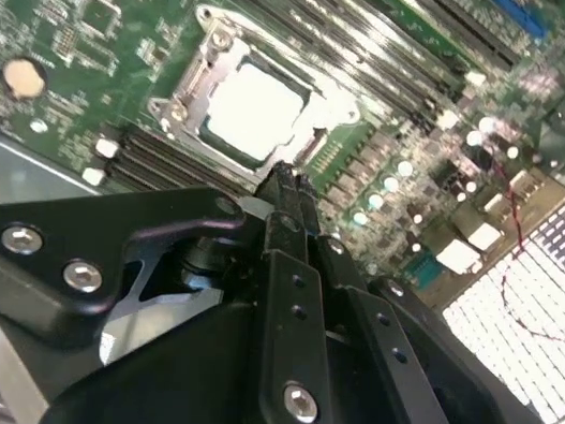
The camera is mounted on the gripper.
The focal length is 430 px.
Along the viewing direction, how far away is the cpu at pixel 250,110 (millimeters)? 230
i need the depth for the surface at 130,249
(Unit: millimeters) 82
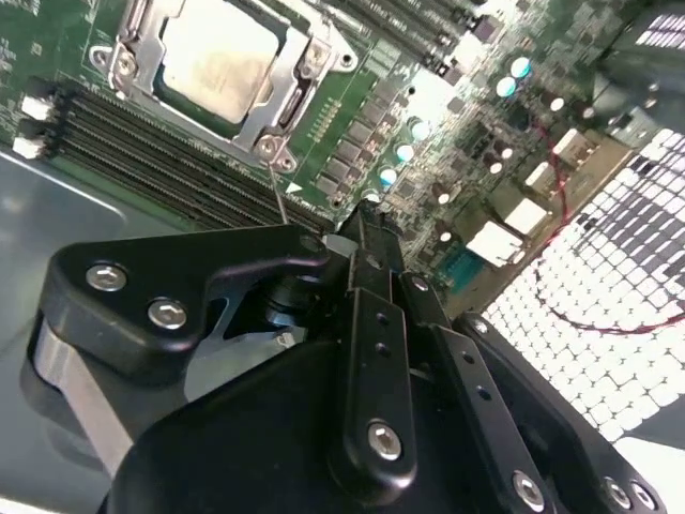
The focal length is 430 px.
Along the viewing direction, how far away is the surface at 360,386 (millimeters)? 70
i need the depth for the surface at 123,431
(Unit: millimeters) 61
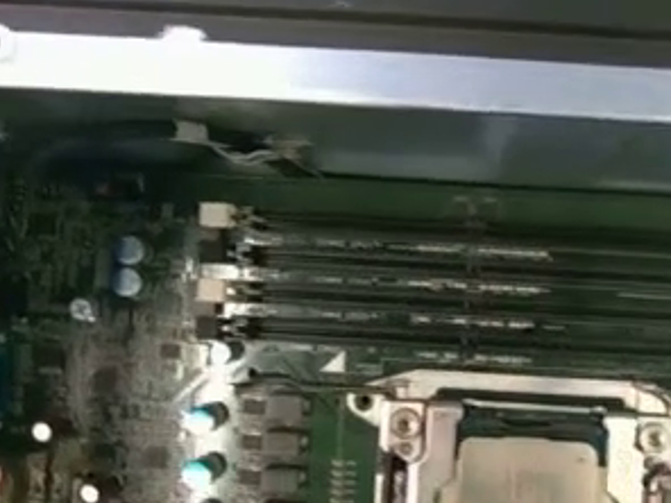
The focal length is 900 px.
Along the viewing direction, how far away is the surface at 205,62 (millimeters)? 111
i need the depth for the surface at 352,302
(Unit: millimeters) 256
